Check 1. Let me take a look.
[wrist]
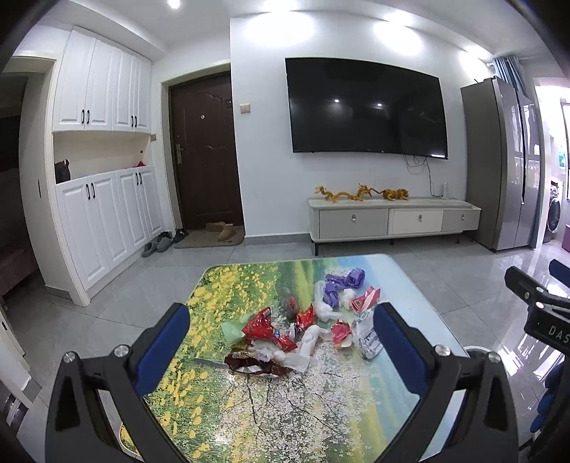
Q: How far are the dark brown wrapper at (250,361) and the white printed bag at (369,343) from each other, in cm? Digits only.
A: 20
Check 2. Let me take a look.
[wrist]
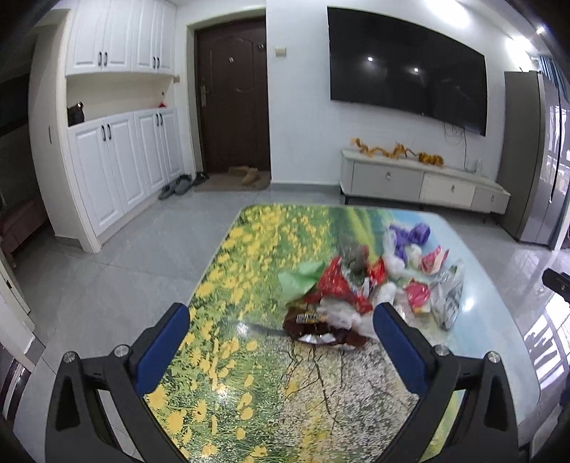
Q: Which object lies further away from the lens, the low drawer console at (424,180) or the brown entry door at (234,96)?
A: brown entry door
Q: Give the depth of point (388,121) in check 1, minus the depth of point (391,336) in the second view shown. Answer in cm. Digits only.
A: 147
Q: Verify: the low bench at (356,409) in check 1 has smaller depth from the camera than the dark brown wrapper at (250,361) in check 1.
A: yes
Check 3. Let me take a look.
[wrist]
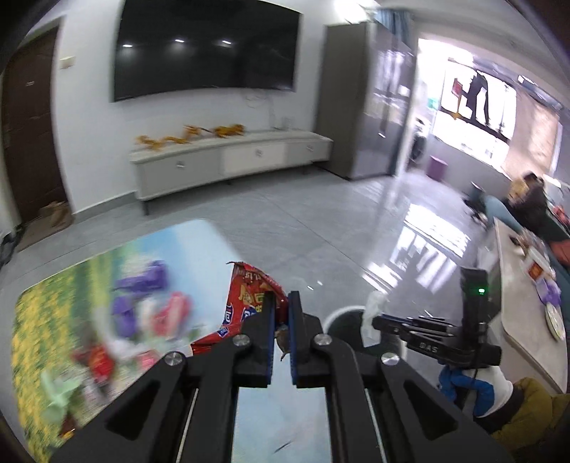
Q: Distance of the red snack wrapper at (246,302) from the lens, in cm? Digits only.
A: 13
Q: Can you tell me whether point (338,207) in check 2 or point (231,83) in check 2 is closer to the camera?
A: point (338,207) in check 2
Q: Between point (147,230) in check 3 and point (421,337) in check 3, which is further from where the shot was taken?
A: point (147,230) in check 3
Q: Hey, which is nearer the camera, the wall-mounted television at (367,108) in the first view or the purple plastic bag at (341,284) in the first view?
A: purple plastic bag
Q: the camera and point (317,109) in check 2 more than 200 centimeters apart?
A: no
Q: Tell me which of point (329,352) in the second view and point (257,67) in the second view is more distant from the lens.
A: point (257,67) in the second view
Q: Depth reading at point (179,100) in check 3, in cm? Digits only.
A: 124
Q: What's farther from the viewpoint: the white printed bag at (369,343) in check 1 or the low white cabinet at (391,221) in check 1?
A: low white cabinet
